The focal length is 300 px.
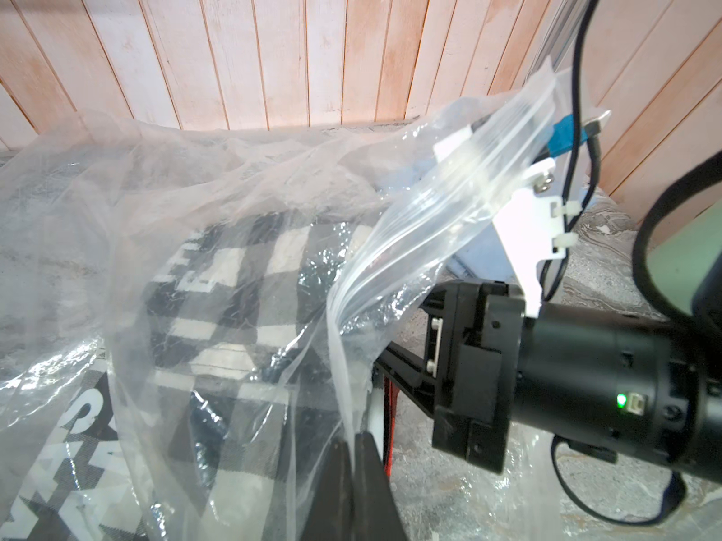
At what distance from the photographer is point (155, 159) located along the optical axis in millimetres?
444

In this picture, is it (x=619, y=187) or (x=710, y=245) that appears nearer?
(x=710, y=245)

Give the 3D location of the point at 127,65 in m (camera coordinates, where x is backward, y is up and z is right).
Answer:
(-0.428, 0.275, -0.334)

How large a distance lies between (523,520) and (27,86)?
754mm

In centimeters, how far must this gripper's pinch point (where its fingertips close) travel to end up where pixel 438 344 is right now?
6.0

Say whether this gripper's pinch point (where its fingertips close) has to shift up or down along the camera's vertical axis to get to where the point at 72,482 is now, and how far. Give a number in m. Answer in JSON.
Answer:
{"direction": "down", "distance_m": 0.085}

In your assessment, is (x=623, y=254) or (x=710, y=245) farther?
(x=623, y=254)

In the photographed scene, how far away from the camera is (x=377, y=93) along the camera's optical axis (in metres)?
0.576

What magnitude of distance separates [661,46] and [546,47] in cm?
18.8

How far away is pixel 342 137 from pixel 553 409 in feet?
1.570

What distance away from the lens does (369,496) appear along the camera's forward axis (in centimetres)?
6.8

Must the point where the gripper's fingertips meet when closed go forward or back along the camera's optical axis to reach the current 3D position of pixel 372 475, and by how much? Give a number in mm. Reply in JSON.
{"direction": "back", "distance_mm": 21}

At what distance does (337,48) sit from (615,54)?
1.547ft

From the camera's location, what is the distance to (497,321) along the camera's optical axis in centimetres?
11.7

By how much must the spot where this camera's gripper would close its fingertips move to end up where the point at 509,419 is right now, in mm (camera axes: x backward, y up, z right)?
(-19, 0, 58)

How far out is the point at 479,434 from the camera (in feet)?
0.386

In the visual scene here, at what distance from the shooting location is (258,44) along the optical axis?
46.3 cm

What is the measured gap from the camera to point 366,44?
513 millimetres

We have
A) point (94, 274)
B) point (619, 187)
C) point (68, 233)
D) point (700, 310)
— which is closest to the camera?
point (700, 310)

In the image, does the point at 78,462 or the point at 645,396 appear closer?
the point at 645,396

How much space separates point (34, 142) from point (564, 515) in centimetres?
78.6

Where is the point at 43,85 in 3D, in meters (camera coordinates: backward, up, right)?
(-0.413, 0.241, -0.441)

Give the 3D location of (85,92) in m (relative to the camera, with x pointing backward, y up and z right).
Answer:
(-0.433, 0.243, -0.401)

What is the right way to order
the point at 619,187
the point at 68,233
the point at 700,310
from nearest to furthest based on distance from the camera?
the point at 700,310, the point at 68,233, the point at 619,187

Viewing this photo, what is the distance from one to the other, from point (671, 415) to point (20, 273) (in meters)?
0.539

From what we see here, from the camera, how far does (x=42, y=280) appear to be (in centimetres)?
32.6

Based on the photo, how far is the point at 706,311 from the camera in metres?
0.105
